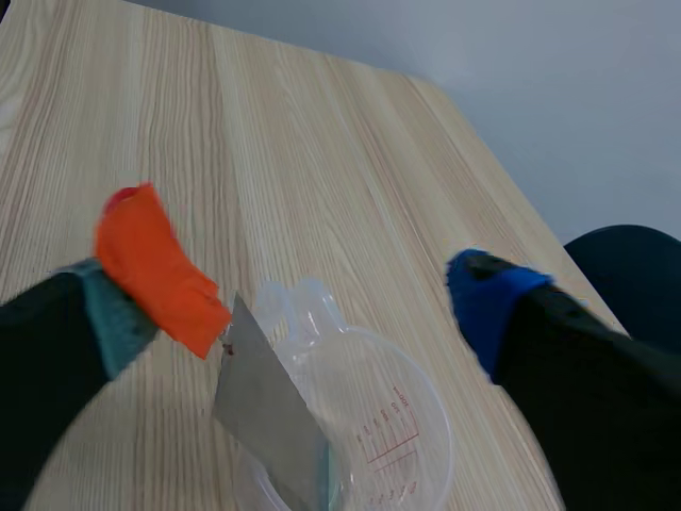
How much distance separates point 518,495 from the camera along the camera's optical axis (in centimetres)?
27.5

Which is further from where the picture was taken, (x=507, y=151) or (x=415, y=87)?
(x=507, y=151)

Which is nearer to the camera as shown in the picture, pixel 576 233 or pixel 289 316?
pixel 289 316

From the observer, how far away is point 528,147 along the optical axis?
0.731 metres

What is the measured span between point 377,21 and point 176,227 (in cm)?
54.2

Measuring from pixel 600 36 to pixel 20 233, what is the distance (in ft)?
2.431

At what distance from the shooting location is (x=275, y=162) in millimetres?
413

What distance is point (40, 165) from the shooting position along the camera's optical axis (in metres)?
0.308

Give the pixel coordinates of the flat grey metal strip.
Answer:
(267,409)

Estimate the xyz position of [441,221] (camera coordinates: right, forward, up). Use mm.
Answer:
(102, 452, 33)

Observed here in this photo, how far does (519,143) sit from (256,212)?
1.827 ft

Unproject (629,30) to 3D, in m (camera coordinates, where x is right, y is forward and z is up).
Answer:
(0.405, 0.589, 0.319)

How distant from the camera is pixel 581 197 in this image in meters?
0.756

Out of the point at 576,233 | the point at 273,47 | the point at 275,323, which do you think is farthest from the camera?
the point at 576,233

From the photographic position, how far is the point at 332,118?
0.512 meters

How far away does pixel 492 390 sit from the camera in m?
0.326

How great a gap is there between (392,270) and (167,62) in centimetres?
34.4

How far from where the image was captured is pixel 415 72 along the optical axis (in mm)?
713
